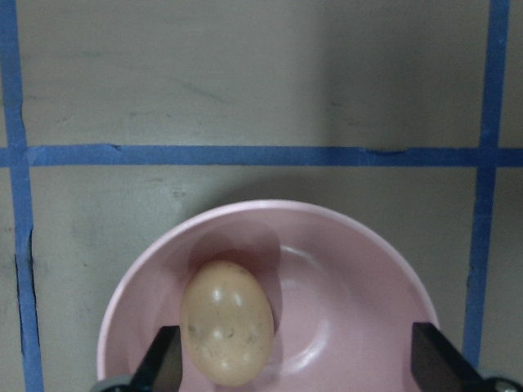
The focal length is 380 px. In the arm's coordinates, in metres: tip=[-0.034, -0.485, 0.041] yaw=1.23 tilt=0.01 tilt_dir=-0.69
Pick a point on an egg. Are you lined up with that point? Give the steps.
Egg: at (225, 318)
Where the gripper would land: (288, 303)
Offset right in the image ≈ -0.028 m
Offset up in the image ≈ 0.005 m, after correcting for the viewing angle (in raw pixels, the point is below the landing spot)
Image right, in the arm's axes = (cos(yaw), sin(yaw)) = (cos(1.23), sin(1.23)) = (0.334, 0.942)
Image up, in the arm's axes = (-sin(yaw), cos(yaw)) = (-0.942, 0.334)
Move = offset right × image right + offset up × image up = -0.028 × (0.334, 0.942) + 0.005 × (-0.942, 0.334) = (-0.014, -0.025) m
Target = tip + move = (-0.034, -0.485) + (-0.014, -0.025) = (-0.048, -0.510) m
Length of the move = √((-0.014)² + (-0.025)²) = 0.029 m
Lined up (within 0.02 m)? 0.029 ≥ 0.02, so no
